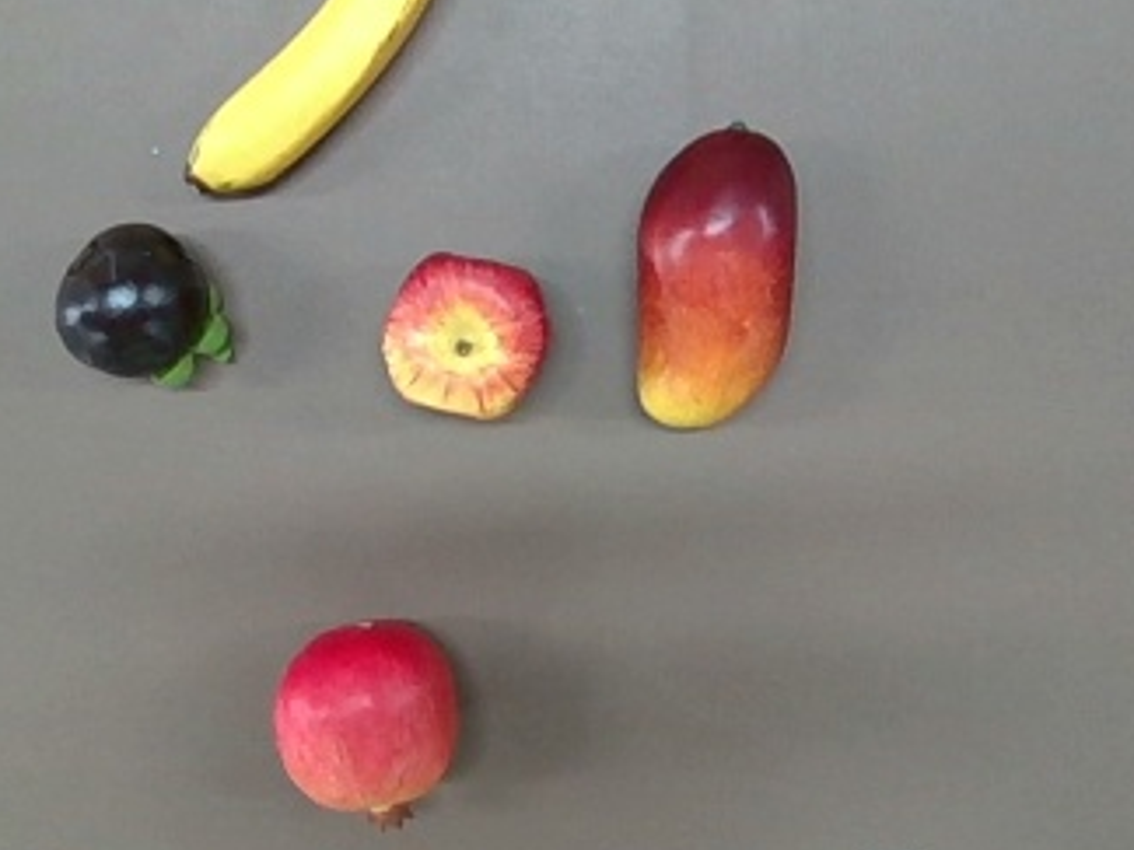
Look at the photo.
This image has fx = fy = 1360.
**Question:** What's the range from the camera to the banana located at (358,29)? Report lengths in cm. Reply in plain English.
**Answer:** The banana located at (358,29) appears at a camera distance of 52.8 centimeters.

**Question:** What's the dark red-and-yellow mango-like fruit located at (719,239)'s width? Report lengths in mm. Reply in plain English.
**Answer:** The dark red-and-yellow mango-like fruit located at (719,239) measures 60 millimeters across.

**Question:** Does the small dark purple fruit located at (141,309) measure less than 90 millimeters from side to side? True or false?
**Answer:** true

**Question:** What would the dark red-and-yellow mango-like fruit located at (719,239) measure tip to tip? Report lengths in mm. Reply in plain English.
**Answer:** The longest measurement of the dark red-and-yellow mango-like fruit located at (719,239) is around 115 millimeters.

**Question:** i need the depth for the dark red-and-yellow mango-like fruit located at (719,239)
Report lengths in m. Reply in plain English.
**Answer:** The distance between the lens and the dark red-and-yellow mango-like fruit located at (719,239) is 0.521 meters.

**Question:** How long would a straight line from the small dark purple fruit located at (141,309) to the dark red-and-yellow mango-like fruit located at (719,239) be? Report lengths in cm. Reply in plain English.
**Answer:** As the crow flies, the small dark purple fruit located at (141,309) to the dark red-and-yellow mango-like fruit located at (719,239) is 22.7 centimeters.

